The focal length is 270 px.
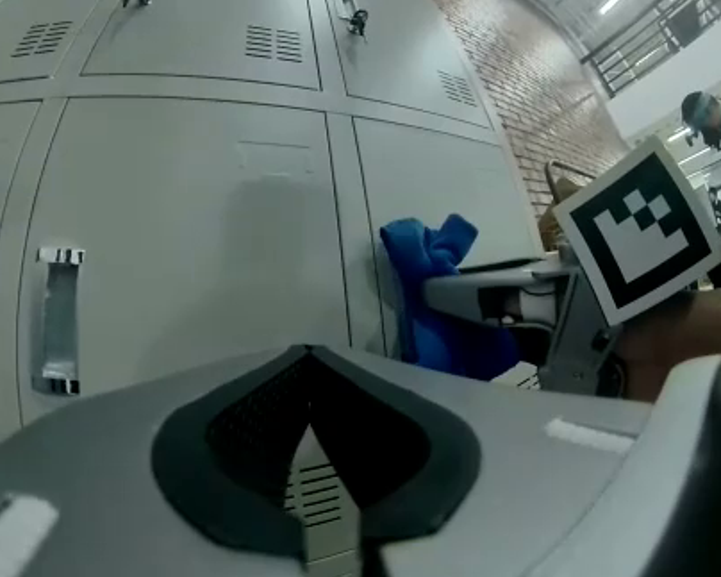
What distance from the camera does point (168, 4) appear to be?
15.3 centimetres

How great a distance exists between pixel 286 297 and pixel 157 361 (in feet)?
0.344

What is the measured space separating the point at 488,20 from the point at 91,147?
325.9 cm

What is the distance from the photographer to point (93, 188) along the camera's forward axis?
136 millimetres

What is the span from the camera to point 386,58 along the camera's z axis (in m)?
0.291

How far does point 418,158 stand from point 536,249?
22.4 cm

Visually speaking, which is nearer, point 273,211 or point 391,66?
point 273,211

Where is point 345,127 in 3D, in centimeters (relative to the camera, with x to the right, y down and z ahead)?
(-1.1, -16.4, 24.4)

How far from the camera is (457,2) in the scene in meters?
1.580

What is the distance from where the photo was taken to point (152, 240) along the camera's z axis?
0.159 meters

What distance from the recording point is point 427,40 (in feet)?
1.137

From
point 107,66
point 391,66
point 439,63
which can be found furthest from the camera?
point 439,63

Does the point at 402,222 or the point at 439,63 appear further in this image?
the point at 439,63

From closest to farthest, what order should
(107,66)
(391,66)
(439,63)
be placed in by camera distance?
(107,66) → (391,66) → (439,63)

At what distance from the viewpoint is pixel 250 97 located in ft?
0.655

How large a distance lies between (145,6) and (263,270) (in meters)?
0.363

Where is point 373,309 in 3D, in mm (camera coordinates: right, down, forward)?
(11, 18, 237)

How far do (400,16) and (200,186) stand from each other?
475mm

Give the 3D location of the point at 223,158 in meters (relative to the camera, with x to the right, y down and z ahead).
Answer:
(-0.113, -0.106, 0.186)

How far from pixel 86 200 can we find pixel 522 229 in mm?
489

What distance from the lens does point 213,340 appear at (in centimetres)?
17.7

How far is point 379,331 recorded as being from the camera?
0.779ft
